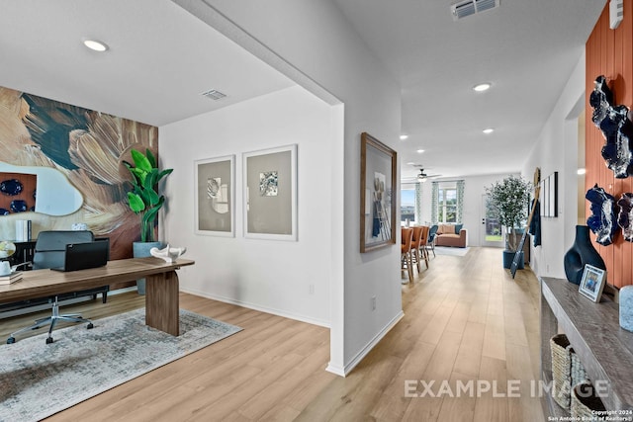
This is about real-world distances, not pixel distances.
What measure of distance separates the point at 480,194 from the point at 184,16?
37.1 ft

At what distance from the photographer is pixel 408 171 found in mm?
9938

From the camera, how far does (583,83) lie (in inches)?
101

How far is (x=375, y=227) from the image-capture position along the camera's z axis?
8.82 ft

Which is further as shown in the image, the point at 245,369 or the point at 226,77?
the point at 226,77

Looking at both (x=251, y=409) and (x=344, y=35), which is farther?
(x=344, y=35)

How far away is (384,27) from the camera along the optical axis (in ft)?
7.34

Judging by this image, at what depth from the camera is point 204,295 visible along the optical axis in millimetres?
4254

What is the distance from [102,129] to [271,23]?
3990mm

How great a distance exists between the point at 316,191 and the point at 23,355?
298 cm

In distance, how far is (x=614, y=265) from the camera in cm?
181

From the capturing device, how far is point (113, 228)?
4391 millimetres

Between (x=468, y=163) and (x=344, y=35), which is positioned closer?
(x=344, y=35)

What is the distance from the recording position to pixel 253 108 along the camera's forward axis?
146 inches

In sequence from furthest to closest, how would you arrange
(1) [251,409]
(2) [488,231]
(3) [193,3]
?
(2) [488,231] > (1) [251,409] > (3) [193,3]

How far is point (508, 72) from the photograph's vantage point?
2926 millimetres

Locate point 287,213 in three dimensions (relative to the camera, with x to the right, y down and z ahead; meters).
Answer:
(-0.34, 0.04, 3.44)

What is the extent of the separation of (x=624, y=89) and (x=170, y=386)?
11.1 ft

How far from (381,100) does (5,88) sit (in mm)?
4353

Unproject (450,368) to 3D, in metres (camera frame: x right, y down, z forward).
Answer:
(1.04, 1.22, 2.26)

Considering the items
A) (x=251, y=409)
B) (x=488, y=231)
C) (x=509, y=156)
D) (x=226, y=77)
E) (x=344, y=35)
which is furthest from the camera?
(x=488, y=231)

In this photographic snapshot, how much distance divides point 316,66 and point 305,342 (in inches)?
92.5

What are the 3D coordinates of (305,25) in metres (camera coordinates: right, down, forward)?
(-0.07, -1.14, 1.78)
